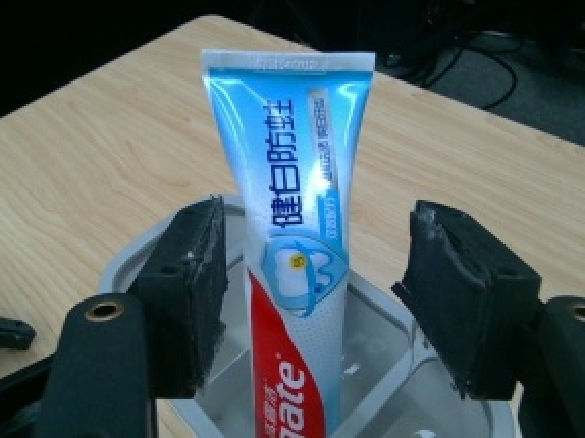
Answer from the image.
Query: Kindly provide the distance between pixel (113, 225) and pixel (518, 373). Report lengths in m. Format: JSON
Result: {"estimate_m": 0.327}
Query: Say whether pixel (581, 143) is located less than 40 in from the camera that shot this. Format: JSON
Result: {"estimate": false}
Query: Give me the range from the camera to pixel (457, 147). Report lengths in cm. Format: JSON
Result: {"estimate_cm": 37.9}
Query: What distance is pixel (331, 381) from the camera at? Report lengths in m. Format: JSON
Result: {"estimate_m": 0.155}
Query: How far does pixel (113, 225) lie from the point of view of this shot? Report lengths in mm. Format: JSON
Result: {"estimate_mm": 347}
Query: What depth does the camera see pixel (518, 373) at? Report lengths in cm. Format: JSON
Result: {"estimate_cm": 7.5}
